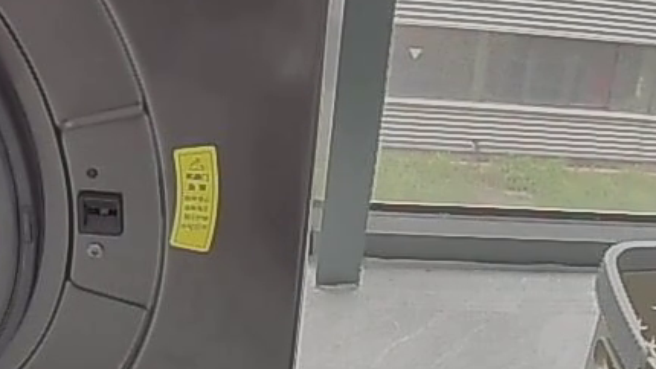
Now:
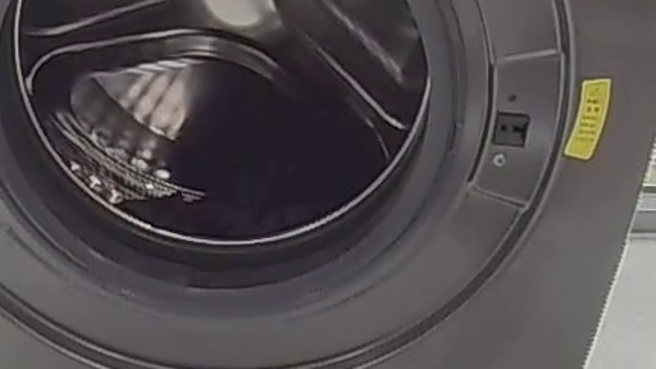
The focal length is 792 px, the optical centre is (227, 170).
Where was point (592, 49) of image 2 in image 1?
[179, 108]
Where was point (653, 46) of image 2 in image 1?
[270, 94]
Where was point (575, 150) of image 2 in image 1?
[185, 238]
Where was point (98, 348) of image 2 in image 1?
out of view
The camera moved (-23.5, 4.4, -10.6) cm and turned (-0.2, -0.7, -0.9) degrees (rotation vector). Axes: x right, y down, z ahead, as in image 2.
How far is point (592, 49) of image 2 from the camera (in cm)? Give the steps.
Same point in image 1: (179, 108)
Lens distortion: too large to triangulate
Depth ~ 44.8 cm
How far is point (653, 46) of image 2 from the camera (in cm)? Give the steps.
Same point in image 1: (270, 94)
Lens distortion: too large to triangulate
Depth ~ 44.3 cm
